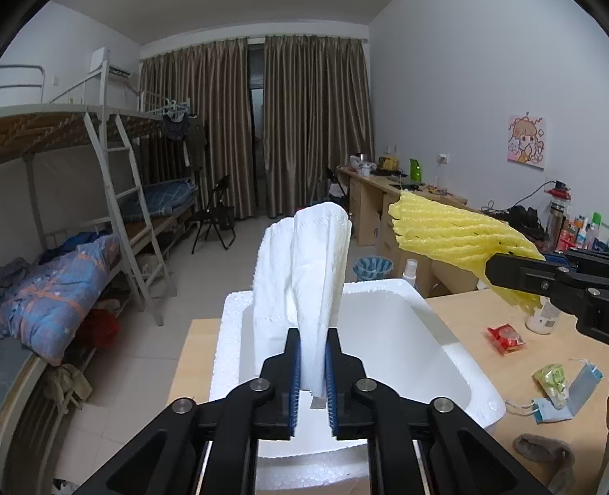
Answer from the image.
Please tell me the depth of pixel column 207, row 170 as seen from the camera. 3.20 m
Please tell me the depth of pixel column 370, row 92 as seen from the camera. 3.07 m
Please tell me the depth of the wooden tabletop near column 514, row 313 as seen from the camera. 0.39 m
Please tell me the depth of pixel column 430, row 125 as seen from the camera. 1.90 m
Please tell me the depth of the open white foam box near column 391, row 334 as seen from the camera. 0.23 m
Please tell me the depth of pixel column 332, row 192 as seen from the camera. 2.90 m
